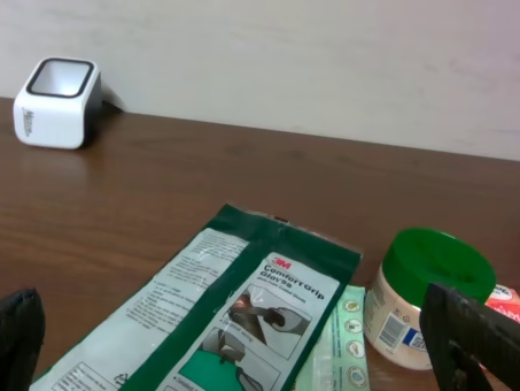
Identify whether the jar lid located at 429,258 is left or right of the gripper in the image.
I'd say right.
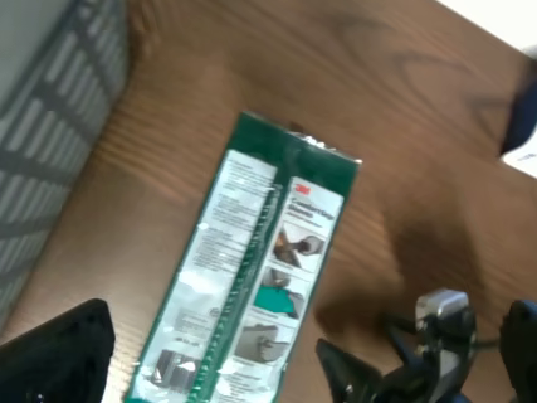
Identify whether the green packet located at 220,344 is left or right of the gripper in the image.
I'd say left.
